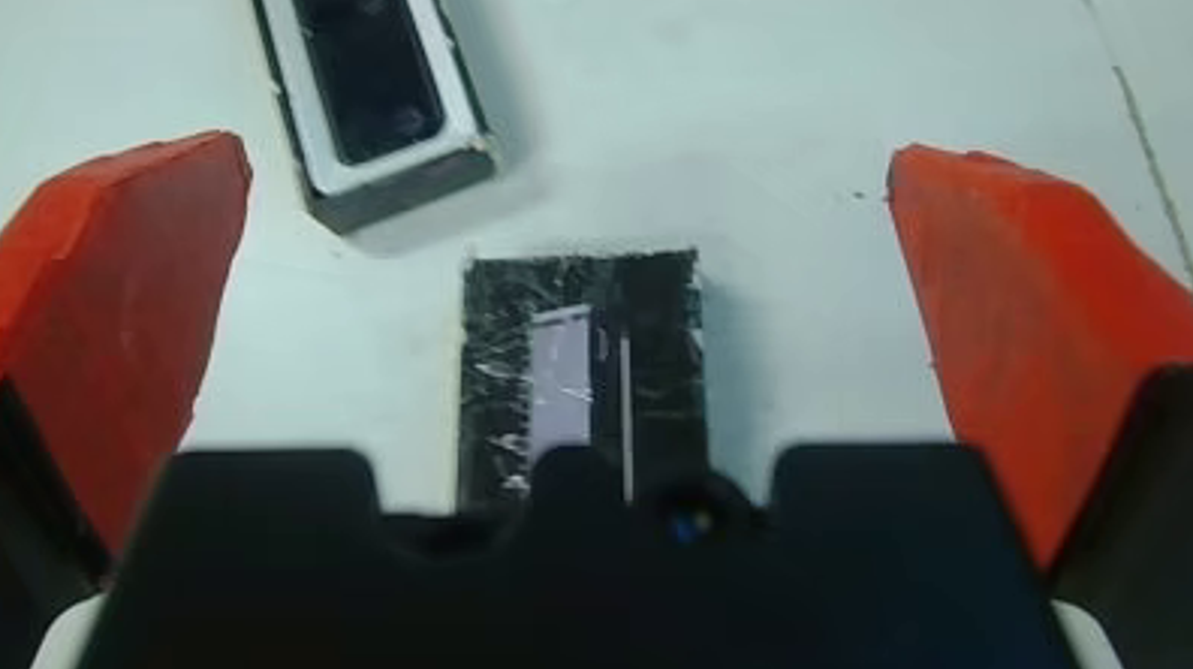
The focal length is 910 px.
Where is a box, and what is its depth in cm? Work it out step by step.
Location: (456, 131)
Opposite edges: (270, 64), (438, 6)
Size in pixels = √((438 - 270)² + (64 - 6)²) = 178 px
Actual size ≈ 4.8 cm
Distance = focal length × actual size / size in pixels = 910 × 4.8 / 178 = 24.5 cm
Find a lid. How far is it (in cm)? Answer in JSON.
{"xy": [585, 378], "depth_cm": 21.5}
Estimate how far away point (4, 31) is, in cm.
28.9
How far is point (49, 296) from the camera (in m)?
0.081
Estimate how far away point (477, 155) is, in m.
0.241
